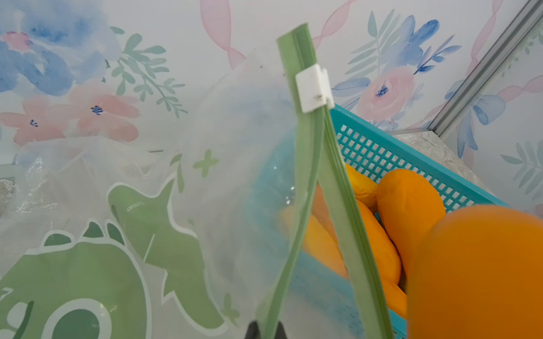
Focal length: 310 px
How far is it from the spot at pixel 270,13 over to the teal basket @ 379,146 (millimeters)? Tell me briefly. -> Around 235 millimeters, point to point.
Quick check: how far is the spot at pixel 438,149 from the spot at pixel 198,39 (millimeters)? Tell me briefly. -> 579 millimeters
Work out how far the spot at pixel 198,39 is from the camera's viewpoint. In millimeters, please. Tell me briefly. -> About 363 millimeters from the camera.
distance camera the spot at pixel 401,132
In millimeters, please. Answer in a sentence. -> It's about 724 millimeters away.
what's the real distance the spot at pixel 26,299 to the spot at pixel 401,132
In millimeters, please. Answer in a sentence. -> They're about 719 millimeters apart.
